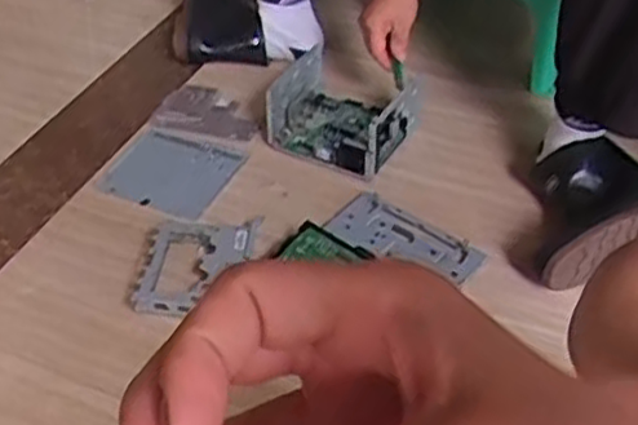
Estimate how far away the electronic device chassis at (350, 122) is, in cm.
114.1
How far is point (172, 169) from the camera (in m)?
1.157
